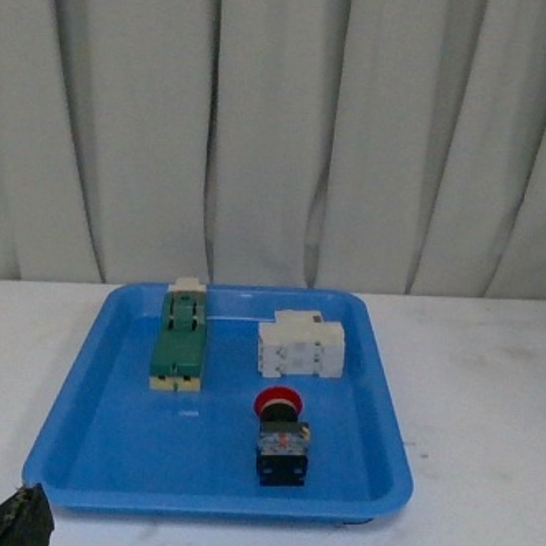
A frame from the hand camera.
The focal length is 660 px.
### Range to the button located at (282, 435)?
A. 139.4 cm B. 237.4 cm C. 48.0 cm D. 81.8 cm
C

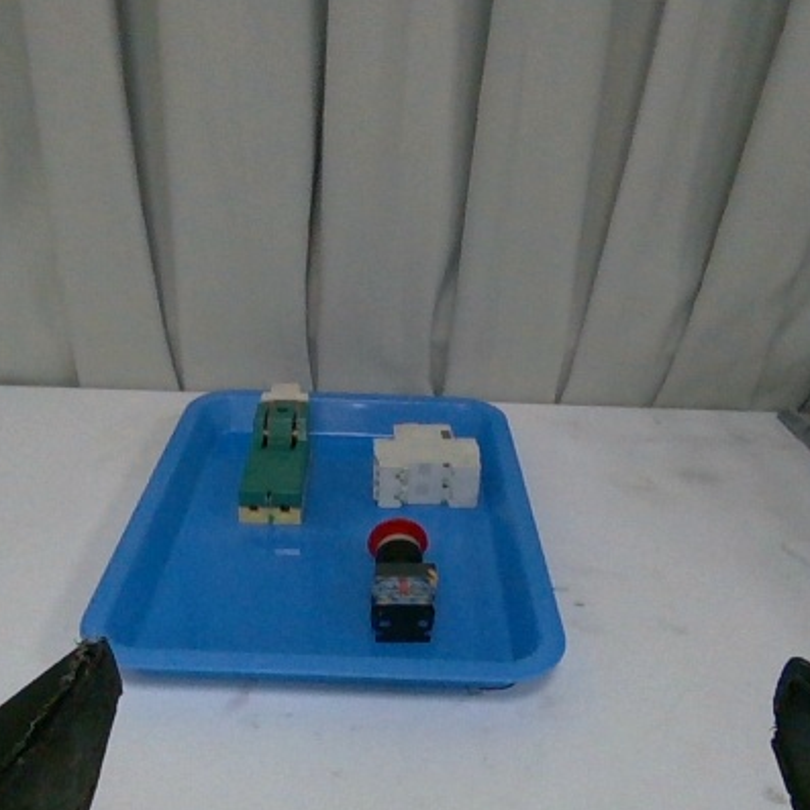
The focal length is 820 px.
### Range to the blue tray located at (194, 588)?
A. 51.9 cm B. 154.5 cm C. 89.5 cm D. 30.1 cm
A

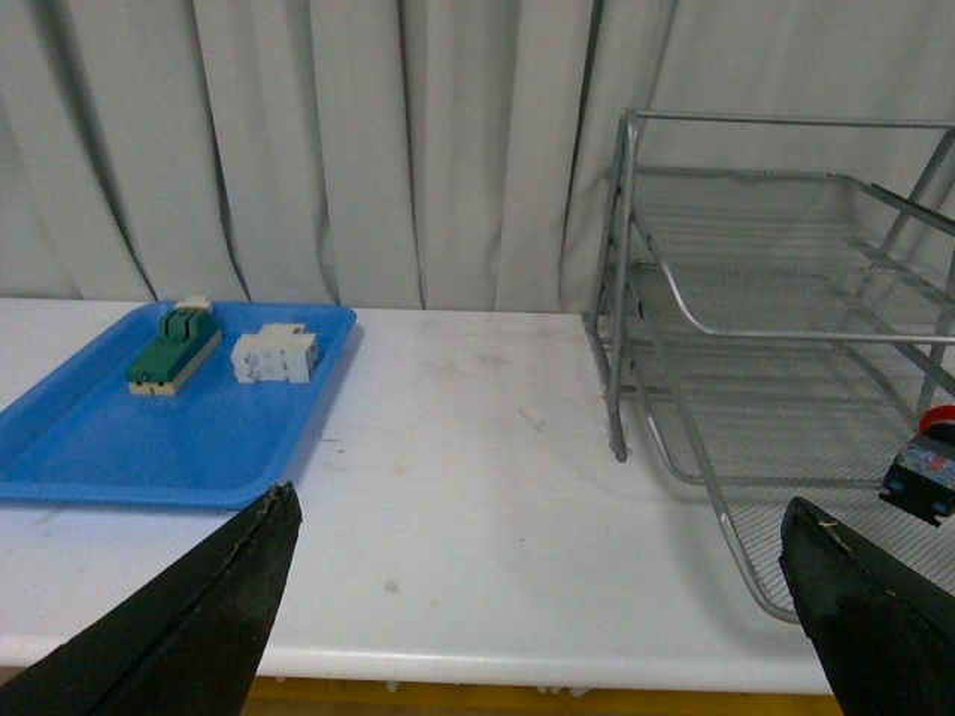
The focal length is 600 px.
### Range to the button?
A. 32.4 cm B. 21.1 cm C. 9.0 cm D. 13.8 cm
A

